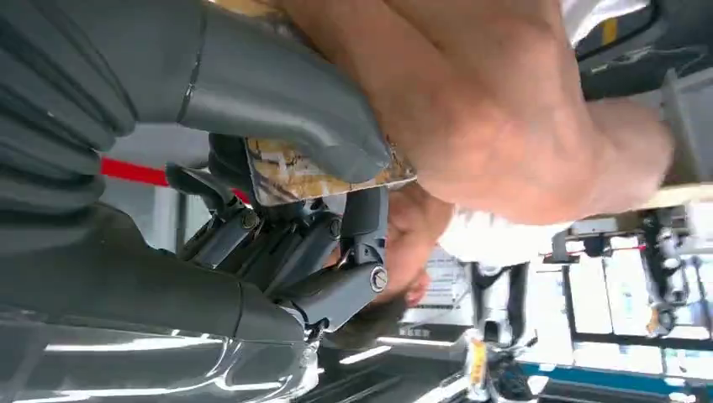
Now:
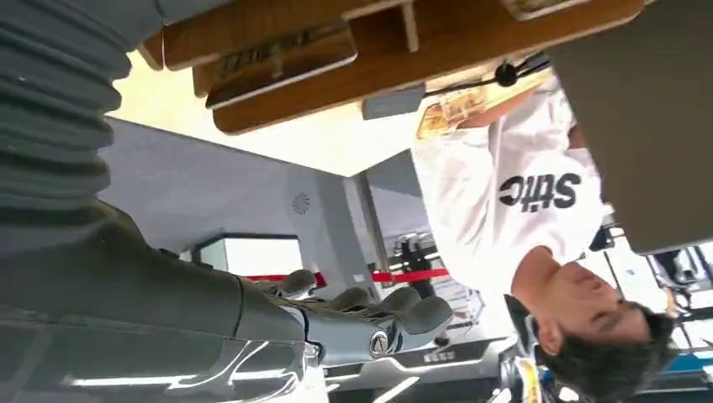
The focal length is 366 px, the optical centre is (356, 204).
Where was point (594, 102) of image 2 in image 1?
out of view
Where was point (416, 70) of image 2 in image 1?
out of view
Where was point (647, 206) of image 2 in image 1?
out of view
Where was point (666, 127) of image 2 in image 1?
out of view
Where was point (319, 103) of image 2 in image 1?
out of view
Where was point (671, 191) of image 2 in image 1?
out of view
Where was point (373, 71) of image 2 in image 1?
out of view
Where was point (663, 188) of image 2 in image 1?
out of view
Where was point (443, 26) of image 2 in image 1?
out of view
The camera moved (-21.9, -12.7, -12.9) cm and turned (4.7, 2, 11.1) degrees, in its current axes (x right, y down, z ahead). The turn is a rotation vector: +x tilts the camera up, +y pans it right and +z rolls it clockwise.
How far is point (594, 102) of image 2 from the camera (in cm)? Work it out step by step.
In image 1: out of view, so can't triangulate
Depth by eye ≈ 28.6 cm
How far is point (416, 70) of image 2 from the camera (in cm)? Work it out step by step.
In image 1: out of view, so can't triangulate
Depth by eye ≈ 15.7 cm
